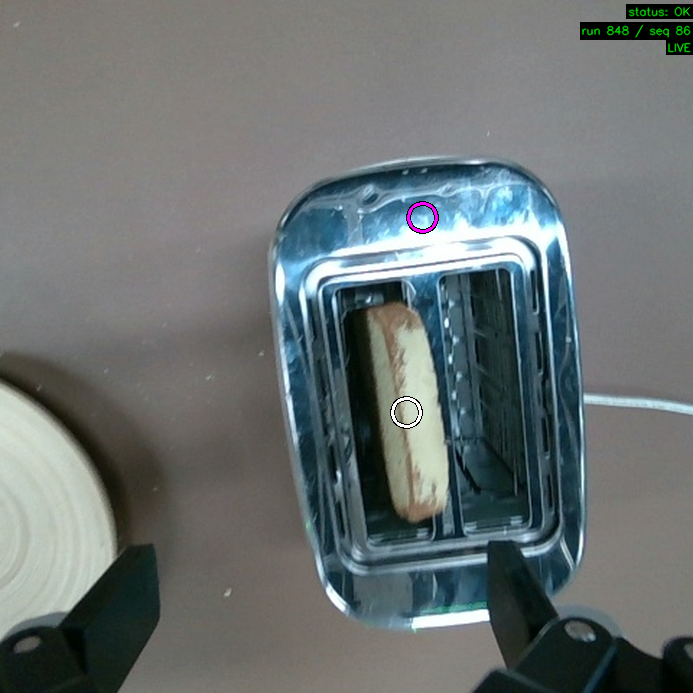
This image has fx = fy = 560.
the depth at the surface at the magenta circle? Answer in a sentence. The camera is 272 millimetres from the surface at the magenta circle.
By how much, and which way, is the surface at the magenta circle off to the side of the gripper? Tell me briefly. Something like 42 millimetres right.
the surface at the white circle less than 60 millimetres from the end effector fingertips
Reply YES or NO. NO
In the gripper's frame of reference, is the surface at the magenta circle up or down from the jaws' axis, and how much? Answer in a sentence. The surface at the magenta circle is 110 millimetres up.
